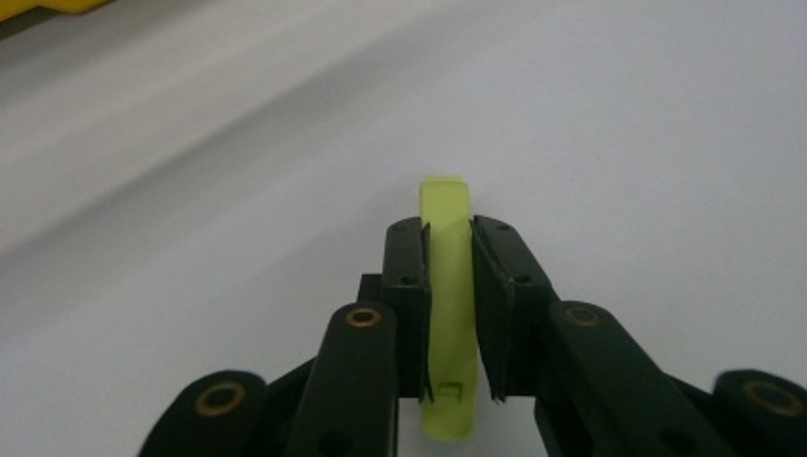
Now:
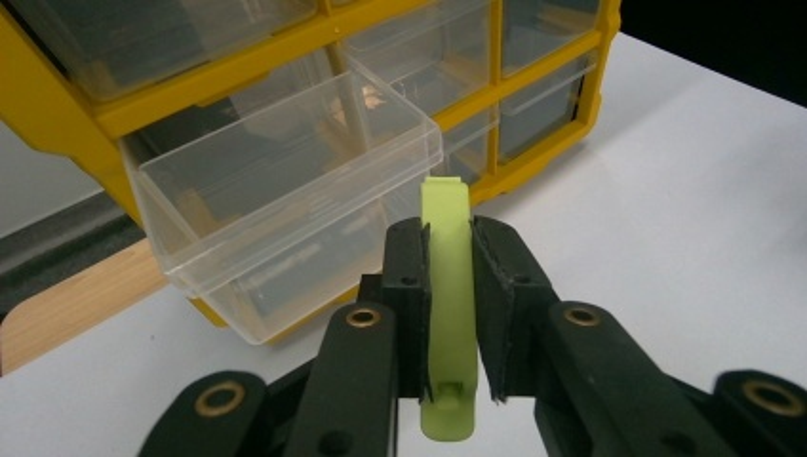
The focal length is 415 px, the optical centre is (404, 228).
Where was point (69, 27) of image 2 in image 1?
out of view
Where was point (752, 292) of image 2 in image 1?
out of view
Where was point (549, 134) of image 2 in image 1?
out of view
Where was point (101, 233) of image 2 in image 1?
out of view
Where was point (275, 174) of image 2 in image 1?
out of view
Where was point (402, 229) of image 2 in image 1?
on the gripper
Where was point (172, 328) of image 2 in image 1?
out of view
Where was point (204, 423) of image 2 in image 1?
on the gripper
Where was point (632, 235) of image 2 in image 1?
out of view
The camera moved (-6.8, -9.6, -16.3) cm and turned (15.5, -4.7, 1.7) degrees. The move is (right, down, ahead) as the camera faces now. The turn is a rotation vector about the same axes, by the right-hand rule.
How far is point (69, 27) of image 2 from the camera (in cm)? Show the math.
Match in image 1: out of view, so can't triangulate
Estimated depth ≈ 16.2 cm
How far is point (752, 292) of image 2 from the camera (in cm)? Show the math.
Match in image 1: out of view, so can't triangulate
Estimated depth ≈ 32.9 cm
